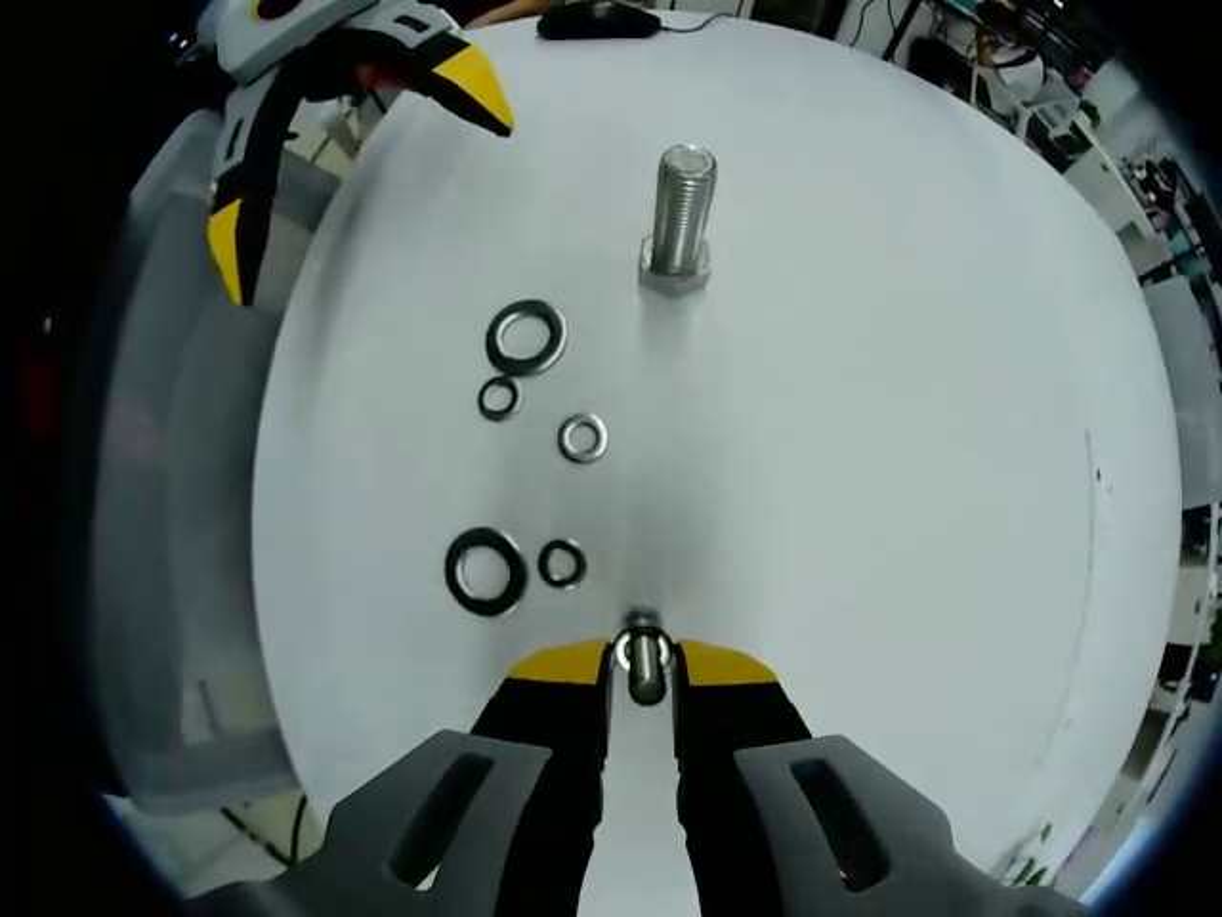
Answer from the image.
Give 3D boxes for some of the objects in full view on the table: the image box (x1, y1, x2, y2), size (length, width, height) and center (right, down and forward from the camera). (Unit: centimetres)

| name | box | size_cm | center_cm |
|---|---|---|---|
| large silver bolt | [640, 145, 718, 296] | [2.7, 2.6, 6.7] | [2.4, -8.4, 13.3] |

